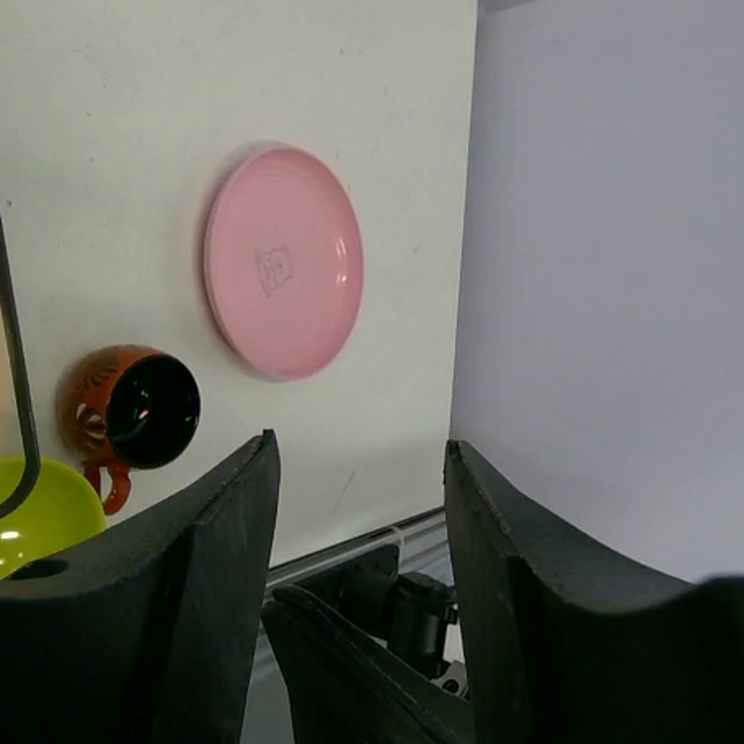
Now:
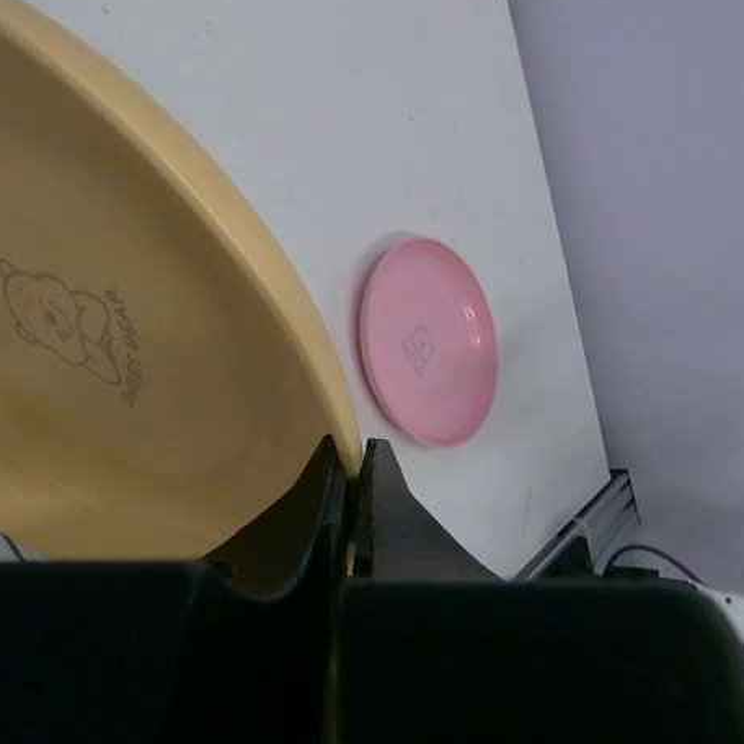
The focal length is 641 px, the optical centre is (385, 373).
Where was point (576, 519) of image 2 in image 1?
[394, 528]
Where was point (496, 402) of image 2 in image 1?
[345, 367]
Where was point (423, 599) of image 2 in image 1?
on the gripper
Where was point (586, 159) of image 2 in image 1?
[508, 185]
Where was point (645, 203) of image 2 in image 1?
[549, 241]
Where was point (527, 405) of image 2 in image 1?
[378, 388]
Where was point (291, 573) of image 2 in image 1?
on the gripper
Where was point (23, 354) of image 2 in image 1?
out of view
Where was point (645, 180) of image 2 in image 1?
[555, 219]
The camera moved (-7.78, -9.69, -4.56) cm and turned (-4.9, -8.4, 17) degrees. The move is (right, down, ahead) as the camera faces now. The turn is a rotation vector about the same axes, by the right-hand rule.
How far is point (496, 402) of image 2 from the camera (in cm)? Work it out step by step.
In image 1: (345, 367)
Lens distortion: small
Without the rotation = (345, 367) rotated by (4.9, 8.4, -17) degrees = (430, 311)
Disparity in y = 311 - 402 = -91 px
Pixels from centre = 311 - 373 = -62 px
Depth = (focal length * move down - pixels from centre * move ahead) / disparity = (641 * (-9.69) - (-62) * (-4.56)) / (-91) = (-6211.29 - 282.72) / (-91) = -6494.01 / (-91) = 71.4 cm
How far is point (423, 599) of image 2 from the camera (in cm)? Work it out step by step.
In image 1: it moves with the camera, so can't triangulate
Estimated depth ≈ 3.3 cm
